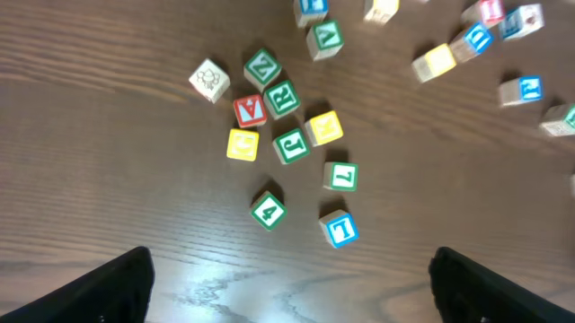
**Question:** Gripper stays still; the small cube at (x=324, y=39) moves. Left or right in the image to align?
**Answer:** Left.

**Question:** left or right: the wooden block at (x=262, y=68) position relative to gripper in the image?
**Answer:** Left.

